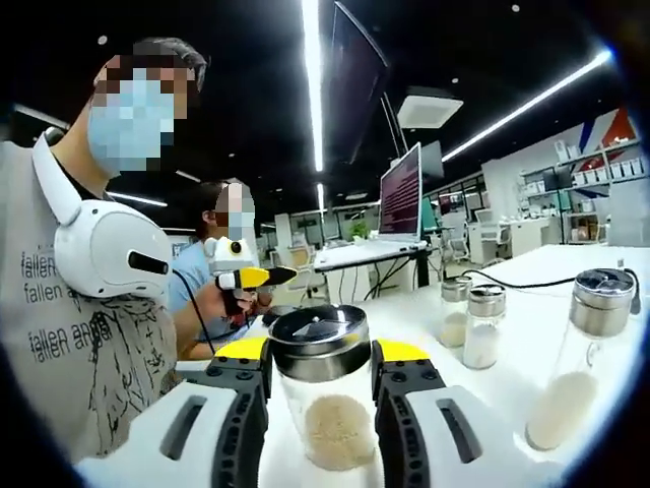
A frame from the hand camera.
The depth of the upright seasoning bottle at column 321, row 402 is 8.2 cm.
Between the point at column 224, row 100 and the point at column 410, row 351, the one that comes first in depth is the point at column 410, row 351.
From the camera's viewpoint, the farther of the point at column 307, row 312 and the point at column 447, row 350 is the point at column 447, row 350.
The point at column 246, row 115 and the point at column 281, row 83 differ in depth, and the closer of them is the point at column 281, row 83.
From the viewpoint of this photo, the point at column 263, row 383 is 6.9 cm away.
